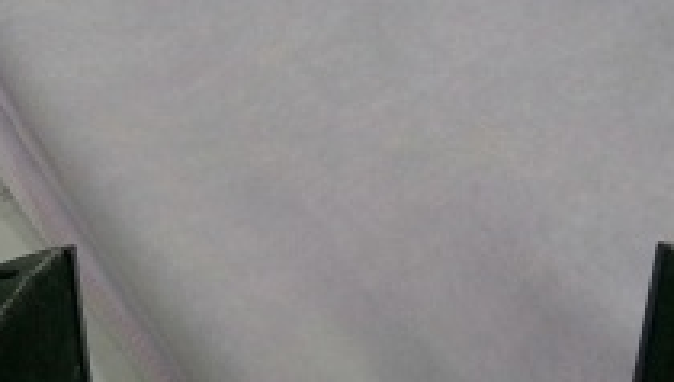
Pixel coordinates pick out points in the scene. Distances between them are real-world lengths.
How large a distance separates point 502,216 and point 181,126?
0.313ft

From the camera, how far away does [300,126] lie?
20.6 centimetres

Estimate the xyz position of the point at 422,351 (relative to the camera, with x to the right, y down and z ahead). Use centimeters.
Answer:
(1.9, 3.7, 15.7)

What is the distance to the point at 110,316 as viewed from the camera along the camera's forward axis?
16.5 cm

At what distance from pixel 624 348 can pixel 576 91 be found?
0.084 meters

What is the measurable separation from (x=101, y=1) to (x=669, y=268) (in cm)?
21.8

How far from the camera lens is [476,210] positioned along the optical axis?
0.184 meters

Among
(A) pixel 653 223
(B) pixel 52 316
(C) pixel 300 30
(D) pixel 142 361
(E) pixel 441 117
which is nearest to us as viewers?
(B) pixel 52 316

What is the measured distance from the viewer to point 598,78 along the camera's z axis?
215mm

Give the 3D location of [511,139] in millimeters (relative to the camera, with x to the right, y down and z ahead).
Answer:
(48, -14, 200)

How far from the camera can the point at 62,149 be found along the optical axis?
0.203 m

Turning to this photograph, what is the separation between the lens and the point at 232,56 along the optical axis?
0.228 metres

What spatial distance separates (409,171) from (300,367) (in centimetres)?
6.5

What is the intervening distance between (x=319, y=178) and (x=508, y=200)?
50 millimetres

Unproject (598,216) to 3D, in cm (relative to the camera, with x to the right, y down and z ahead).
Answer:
(6.6, 0.7, 18.2)

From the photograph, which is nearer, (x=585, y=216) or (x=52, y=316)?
(x=52, y=316)

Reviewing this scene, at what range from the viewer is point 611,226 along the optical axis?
0.590ft

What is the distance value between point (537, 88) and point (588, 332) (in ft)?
0.269

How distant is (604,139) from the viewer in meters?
0.199

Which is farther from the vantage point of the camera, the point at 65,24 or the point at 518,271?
the point at 65,24

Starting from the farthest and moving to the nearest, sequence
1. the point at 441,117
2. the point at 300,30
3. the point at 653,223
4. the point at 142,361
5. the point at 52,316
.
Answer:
the point at 300,30
the point at 441,117
the point at 653,223
the point at 142,361
the point at 52,316

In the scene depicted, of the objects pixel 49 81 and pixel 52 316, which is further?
pixel 49 81

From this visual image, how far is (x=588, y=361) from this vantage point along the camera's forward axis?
15.5 centimetres
